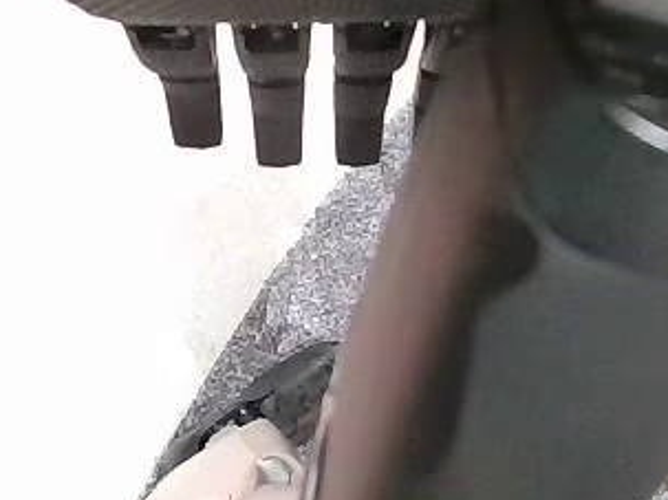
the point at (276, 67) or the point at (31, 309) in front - The point at (276, 67).
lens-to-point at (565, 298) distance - 59 mm.
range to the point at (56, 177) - 662 mm.
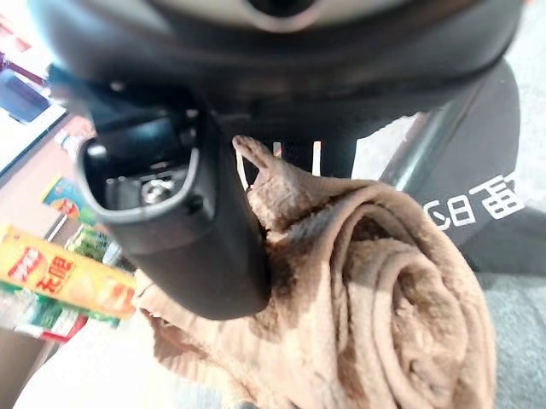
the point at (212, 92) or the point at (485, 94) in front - The point at (212, 92).
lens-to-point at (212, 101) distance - 54 mm.
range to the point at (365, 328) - 69 mm.
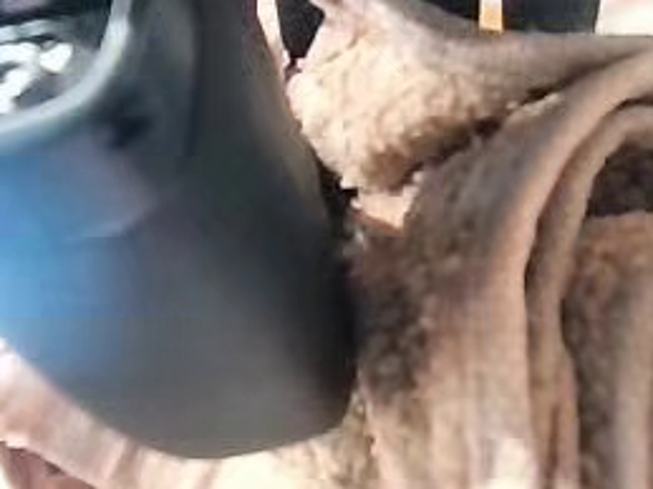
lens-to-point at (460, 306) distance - 73 mm.
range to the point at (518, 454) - 70 mm.
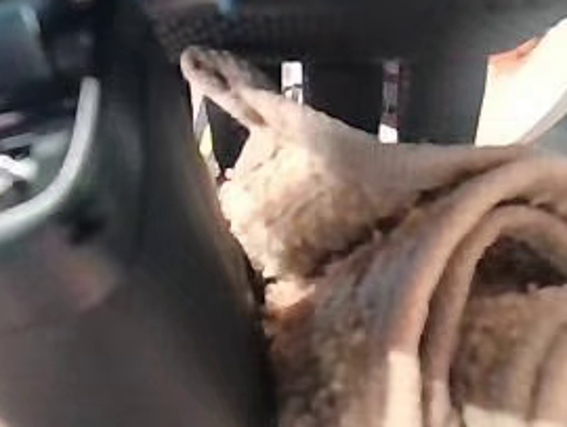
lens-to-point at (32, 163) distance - 50 mm.
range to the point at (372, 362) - 71 mm.
